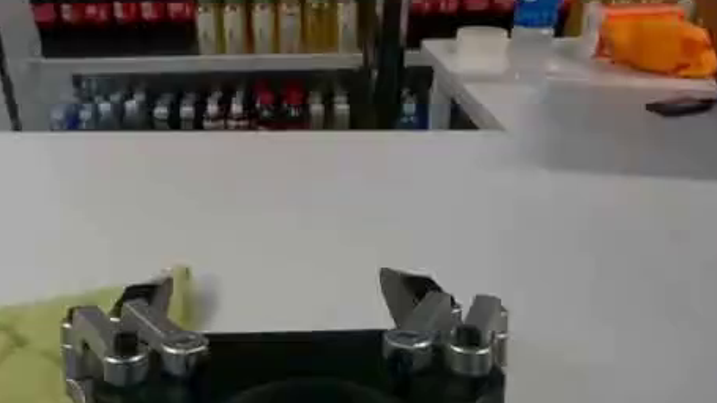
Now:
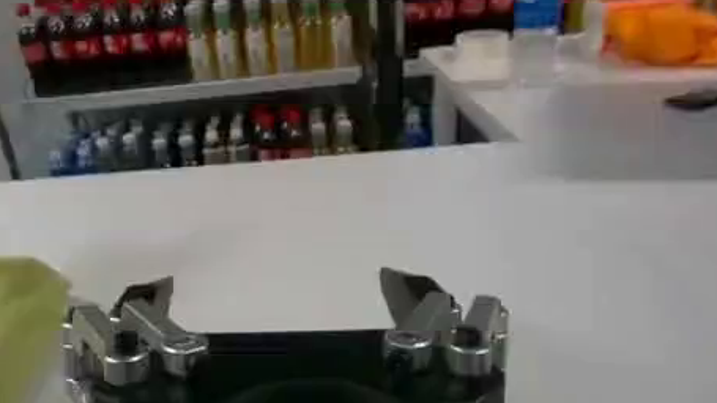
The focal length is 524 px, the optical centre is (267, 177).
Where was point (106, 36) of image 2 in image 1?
[116, 3]
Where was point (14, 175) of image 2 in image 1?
[15, 129]
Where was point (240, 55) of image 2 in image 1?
[246, 32]
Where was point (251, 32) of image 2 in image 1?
[258, 10]
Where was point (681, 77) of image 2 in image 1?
[667, 85]
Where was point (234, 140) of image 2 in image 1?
[234, 115]
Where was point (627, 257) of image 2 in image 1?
[592, 240]
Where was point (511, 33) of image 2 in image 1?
[509, 32]
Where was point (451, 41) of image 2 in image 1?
[452, 35]
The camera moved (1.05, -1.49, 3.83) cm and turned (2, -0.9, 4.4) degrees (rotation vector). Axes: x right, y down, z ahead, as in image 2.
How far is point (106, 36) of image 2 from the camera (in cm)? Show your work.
Match in image 1: (116, 3)
Lens distortion: small
Corrected for the turn = (116, 3) rotated by (-2, 0.9, -4.4) degrees = (114, 35)
Disparity in x = 114 - 106 = 8 px, too small to triangulate
Depth ≈ 131.8 cm
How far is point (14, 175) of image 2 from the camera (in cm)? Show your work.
Match in image 1: (15, 129)
Lens distortion: small
Corrected for the turn = (15, 129) rotated by (-2, 0.9, -4.4) degrees = (23, 167)
Disparity in x = 23 - 14 = 9 px, too small to triangulate
Depth ≈ 134.7 cm
